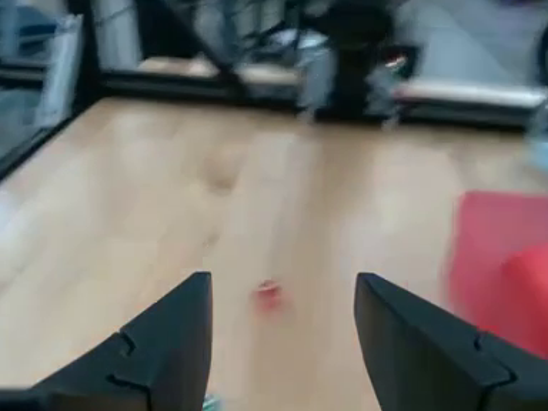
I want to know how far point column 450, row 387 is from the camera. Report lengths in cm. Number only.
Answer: 6.8
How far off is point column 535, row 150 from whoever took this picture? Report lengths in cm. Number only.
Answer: 55.6
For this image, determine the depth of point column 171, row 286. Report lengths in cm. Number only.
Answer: 34.8
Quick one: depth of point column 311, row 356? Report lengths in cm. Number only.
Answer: 30.3
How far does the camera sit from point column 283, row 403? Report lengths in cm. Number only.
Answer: 27.2
